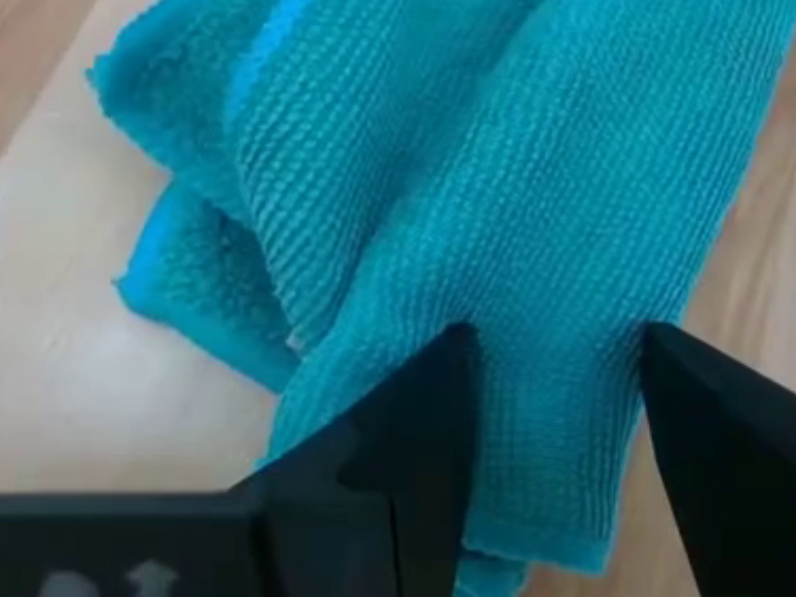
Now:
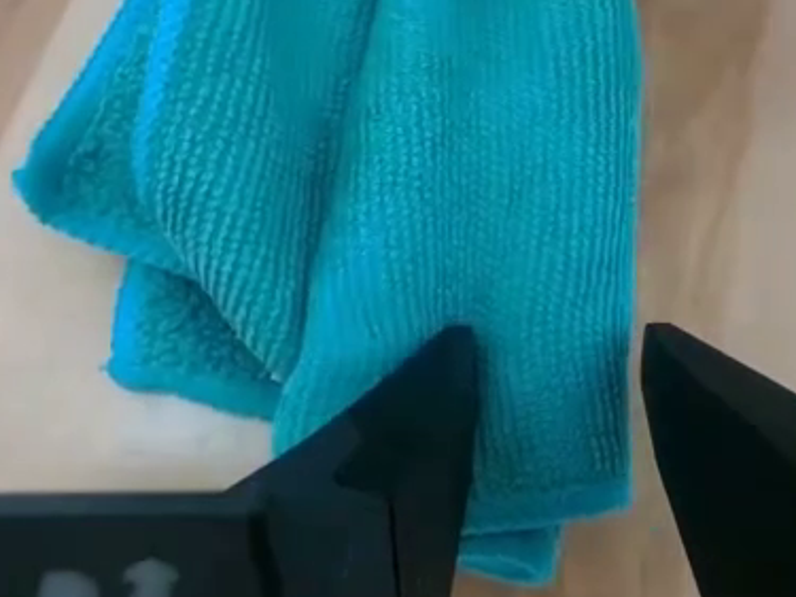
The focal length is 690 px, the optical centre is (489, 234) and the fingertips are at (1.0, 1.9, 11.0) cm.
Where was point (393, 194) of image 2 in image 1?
[476, 202]
